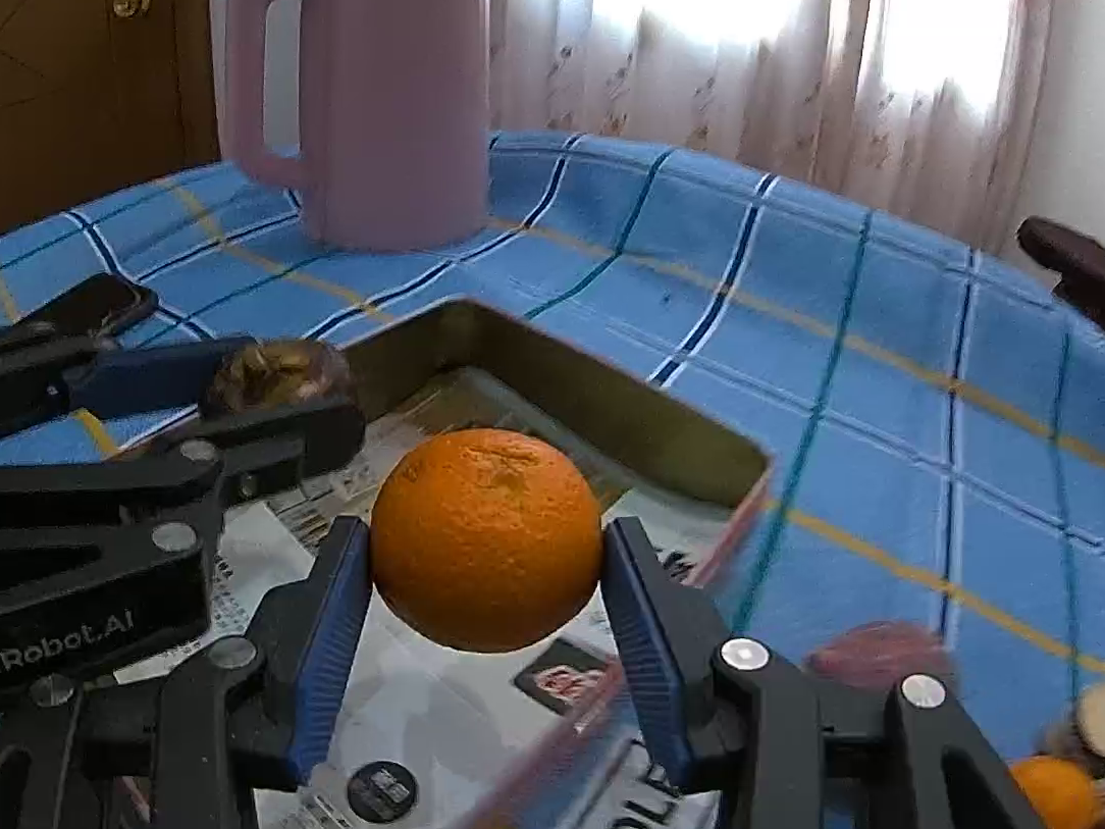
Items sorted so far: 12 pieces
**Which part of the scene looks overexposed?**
The window behind the curtains

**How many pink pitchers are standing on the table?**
There is one pink pitcher.

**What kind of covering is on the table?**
The table is covered with a blue checked cloth with white, dark, green and yellow lines.

**What's the minimum gripper opening that fits around the orange at pixel <486, 534> (mm)?**
Approx. 43 mm

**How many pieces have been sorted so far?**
12 pieces

**Estimate depth: the orange at pixel <486, 534>. [mm]**
Approx. 104 mm

